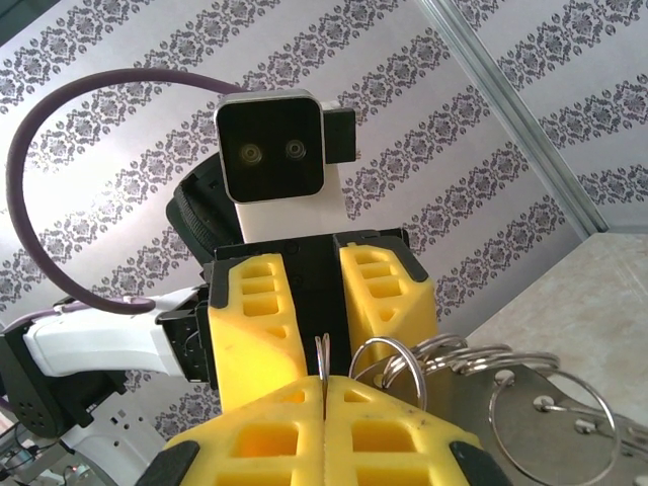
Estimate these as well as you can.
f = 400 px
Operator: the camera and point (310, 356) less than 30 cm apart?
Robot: Yes.
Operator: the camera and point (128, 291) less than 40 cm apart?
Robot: No.
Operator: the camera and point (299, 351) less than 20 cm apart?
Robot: Yes.
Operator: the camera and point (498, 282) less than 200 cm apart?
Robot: Yes.
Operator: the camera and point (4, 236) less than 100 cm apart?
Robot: Yes.
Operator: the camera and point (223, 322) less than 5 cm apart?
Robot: No.
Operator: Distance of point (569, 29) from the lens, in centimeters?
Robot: 57.1
